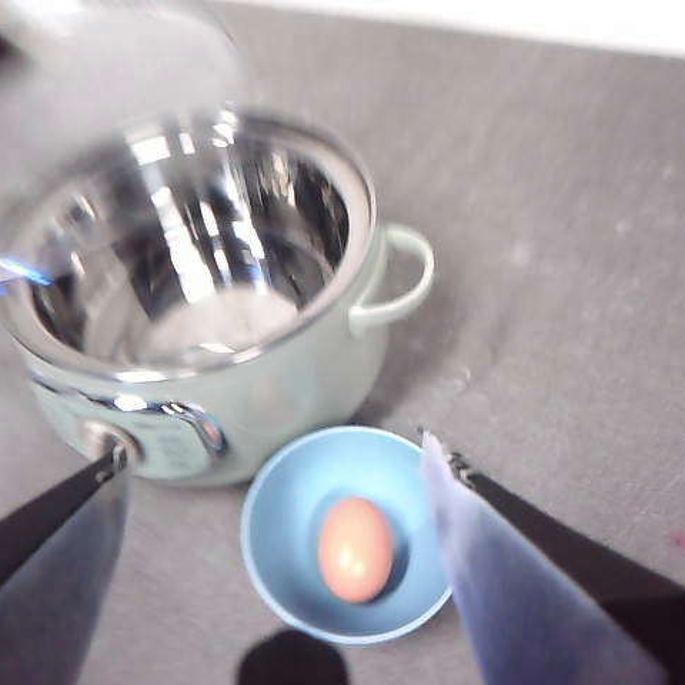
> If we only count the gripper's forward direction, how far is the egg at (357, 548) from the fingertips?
About 171 millimetres along the axis.
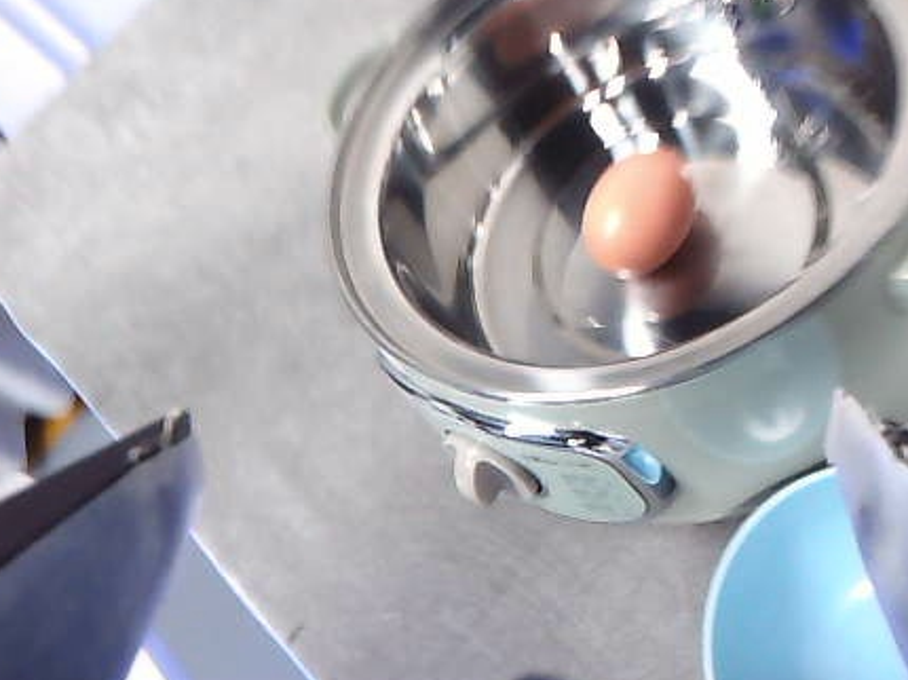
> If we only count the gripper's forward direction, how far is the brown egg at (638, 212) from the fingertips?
About 241 millimetres along the axis.
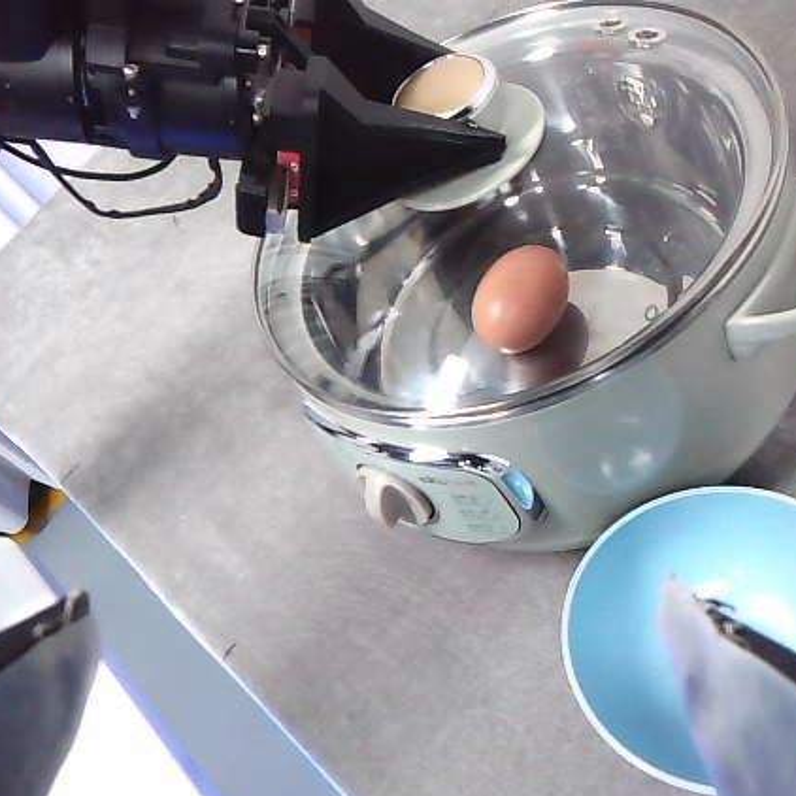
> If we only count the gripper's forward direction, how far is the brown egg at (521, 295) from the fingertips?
About 288 millimetres along the axis.
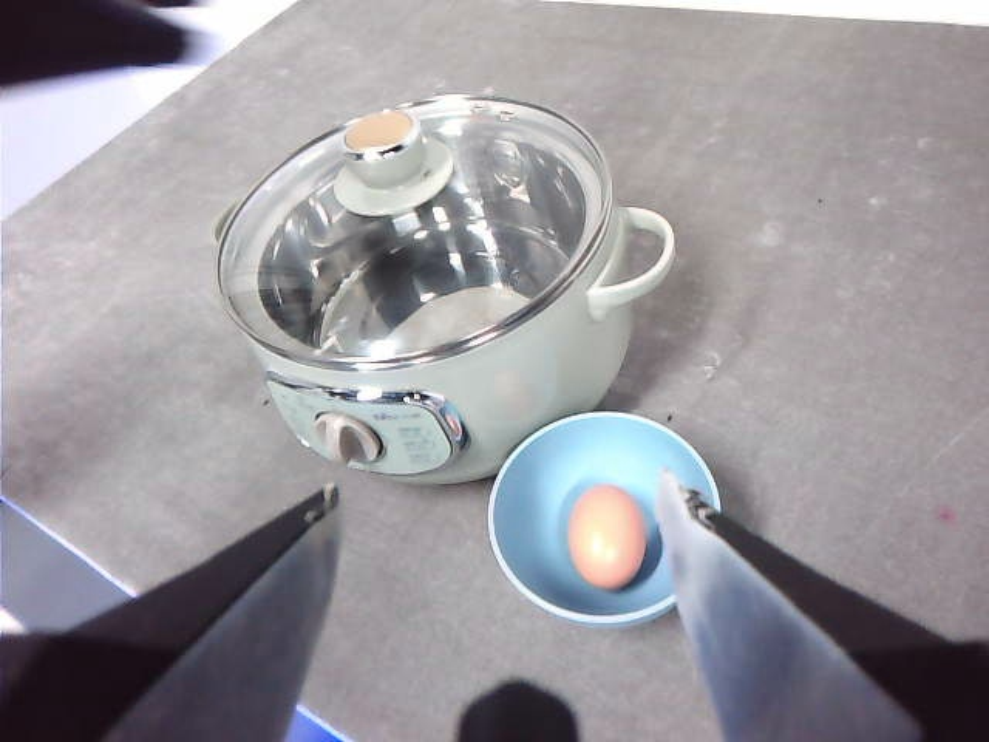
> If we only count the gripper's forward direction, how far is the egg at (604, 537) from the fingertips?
About 195 millimetres along the axis.
